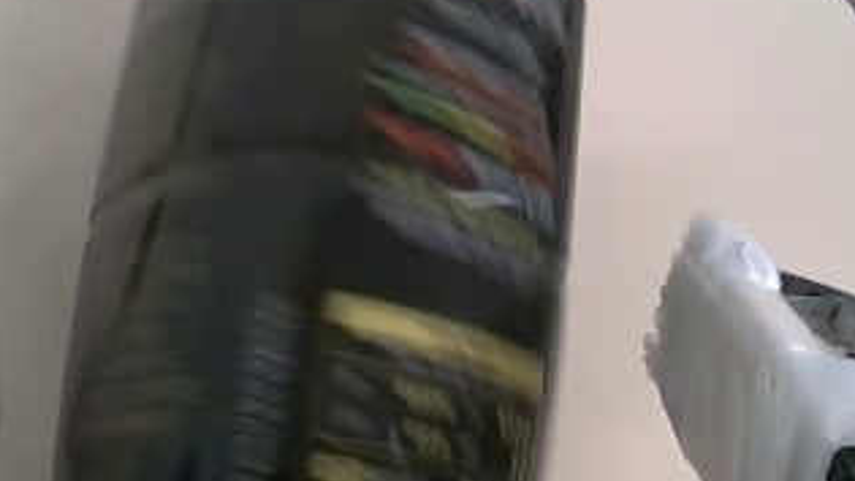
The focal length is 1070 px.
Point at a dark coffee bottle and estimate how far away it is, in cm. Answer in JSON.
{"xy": [310, 362], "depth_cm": 10.6}
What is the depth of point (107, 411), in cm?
11.2
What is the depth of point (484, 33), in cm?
12.5
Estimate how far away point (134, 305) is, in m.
0.11
